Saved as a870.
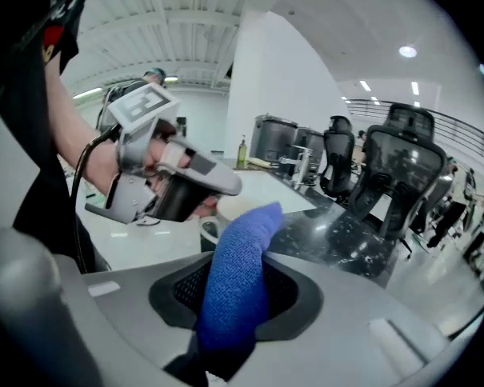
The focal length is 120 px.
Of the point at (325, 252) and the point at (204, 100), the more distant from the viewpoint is the point at (204, 100).
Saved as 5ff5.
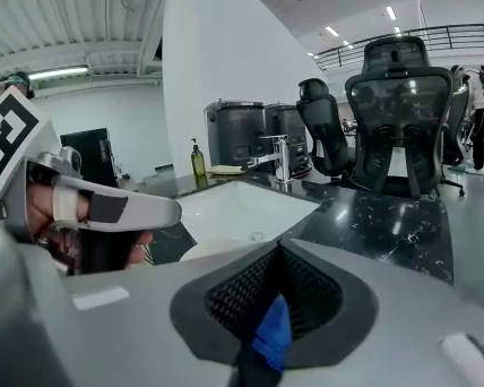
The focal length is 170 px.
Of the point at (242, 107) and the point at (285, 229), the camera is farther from the point at (242, 107).
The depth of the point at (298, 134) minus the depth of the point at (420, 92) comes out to 5.5 feet.
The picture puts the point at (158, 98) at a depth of 12.6 feet.
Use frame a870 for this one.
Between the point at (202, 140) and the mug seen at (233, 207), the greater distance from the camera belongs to the point at (202, 140).
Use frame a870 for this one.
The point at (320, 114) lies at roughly 6.6 feet from the camera.
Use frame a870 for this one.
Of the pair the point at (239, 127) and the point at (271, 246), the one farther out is the point at (239, 127).
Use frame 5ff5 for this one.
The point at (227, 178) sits 2.6 feet from the camera.
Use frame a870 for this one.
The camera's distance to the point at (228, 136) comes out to 4.1 feet.
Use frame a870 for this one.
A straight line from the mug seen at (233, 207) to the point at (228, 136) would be 4.1 feet long.
